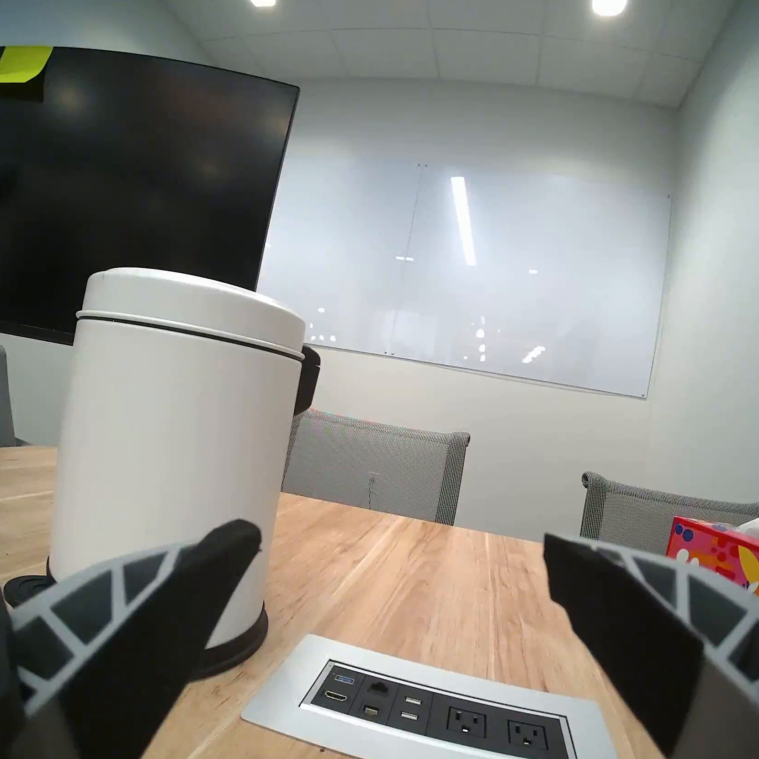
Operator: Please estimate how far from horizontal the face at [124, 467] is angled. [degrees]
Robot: 89 deg.
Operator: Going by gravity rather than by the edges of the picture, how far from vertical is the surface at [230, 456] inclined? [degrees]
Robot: 3 deg.
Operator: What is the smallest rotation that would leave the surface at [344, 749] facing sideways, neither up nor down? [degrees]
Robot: 90 deg.
